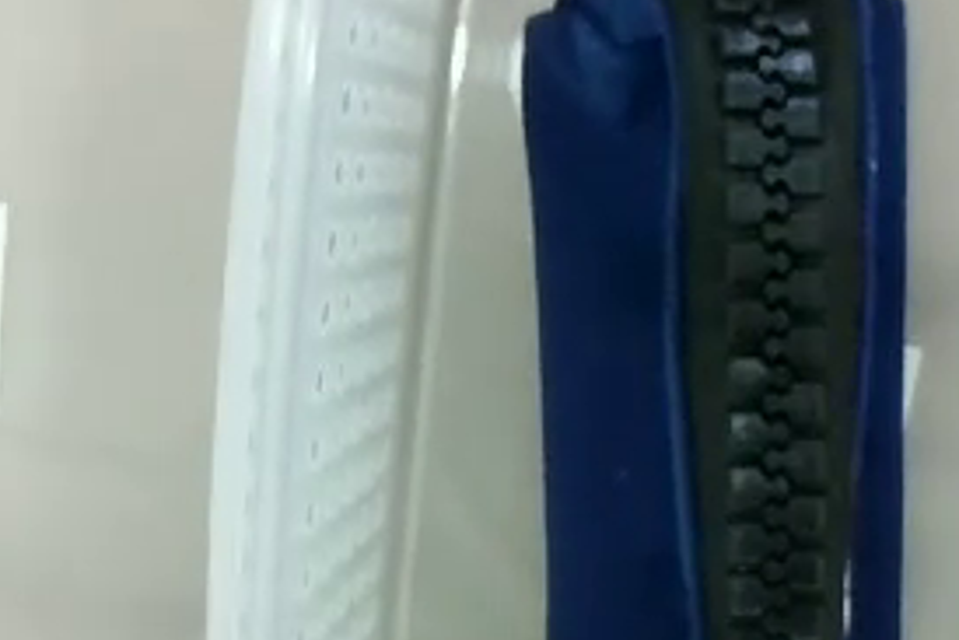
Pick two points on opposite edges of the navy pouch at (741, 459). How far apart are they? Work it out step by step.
Physical span ≈ 7.2 cm
Edge pixels: (547, 465), (900, 455)
Span in the image = √((900 − 547)² + (465 − 455)²) = 353 px
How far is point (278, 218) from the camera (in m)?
0.192
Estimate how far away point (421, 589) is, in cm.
28.7
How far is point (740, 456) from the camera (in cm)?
17.6
